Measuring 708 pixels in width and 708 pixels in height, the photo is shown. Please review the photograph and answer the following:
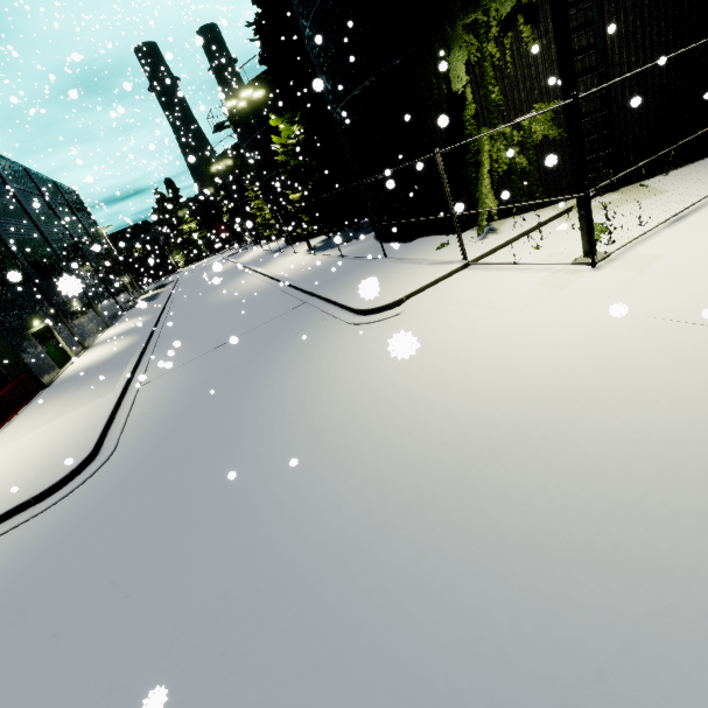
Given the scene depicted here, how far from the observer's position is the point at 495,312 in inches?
304

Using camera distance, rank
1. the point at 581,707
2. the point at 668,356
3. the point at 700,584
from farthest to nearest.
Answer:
the point at 668,356 > the point at 700,584 > the point at 581,707

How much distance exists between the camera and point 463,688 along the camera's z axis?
2720 millimetres

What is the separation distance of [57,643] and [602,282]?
9749mm

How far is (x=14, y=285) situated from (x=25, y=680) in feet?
81.1

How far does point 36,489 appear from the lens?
316 inches

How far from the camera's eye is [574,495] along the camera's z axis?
3.66m

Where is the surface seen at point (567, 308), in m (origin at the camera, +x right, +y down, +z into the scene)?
(3.88, -0.83, 6.75)

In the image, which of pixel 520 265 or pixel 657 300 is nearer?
pixel 657 300

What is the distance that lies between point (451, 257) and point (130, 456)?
32.9ft

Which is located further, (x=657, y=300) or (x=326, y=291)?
(x=326, y=291)

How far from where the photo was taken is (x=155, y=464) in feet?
24.8

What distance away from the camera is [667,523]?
10.3 feet

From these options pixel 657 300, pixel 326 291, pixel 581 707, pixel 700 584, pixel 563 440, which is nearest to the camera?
pixel 581 707

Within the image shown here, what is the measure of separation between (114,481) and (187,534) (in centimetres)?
337

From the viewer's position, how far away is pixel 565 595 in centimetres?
299

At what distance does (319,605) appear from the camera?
144 inches

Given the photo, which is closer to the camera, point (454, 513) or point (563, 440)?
point (454, 513)

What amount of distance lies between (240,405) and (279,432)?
2.06 metres

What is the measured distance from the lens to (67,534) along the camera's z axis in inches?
258

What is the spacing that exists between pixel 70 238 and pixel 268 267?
74.9 ft

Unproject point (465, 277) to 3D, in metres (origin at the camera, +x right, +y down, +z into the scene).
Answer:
(2.97, -2.04, 9.84)

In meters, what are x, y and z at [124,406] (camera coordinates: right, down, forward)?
(-7.03, 1.61, 11.48)
